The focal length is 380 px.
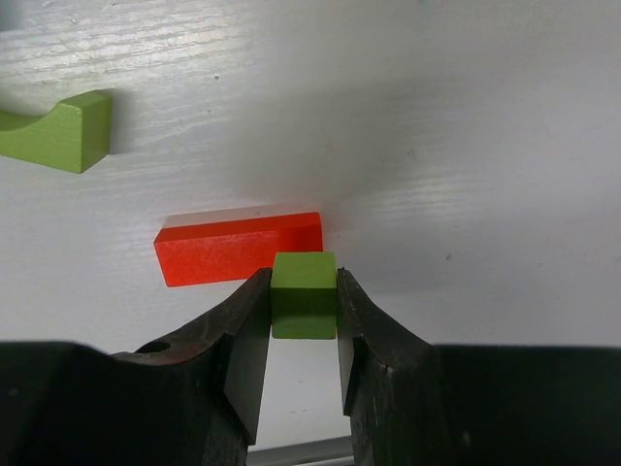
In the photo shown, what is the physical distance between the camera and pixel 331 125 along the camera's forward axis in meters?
0.16

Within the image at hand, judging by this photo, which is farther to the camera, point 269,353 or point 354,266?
point 269,353

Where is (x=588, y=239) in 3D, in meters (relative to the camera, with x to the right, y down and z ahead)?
(0.144, 0.005, 0.202)

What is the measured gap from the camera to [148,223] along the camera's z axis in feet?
0.58

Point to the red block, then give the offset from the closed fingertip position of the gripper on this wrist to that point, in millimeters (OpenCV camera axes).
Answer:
(239, 247), offset (-30, -11, 23)

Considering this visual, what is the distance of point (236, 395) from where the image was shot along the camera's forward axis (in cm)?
8.9

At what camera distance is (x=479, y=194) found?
0.18m

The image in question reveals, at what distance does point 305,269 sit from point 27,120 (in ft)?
0.37

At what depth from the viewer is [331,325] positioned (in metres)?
0.14

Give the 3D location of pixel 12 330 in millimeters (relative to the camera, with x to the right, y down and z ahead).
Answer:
(-160, 52, 197)

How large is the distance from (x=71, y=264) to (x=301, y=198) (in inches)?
4.56

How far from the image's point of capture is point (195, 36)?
14.2cm

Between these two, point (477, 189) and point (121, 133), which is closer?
point (121, 133)

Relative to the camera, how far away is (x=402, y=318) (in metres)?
0.22

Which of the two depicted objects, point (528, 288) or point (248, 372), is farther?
point (528, 288)

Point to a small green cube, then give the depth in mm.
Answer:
(303, 294), 135 mm

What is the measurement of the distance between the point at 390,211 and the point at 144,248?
0.12 meters

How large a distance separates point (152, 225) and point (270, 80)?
0.09 meters

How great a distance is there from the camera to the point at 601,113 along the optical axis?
170 millimetres
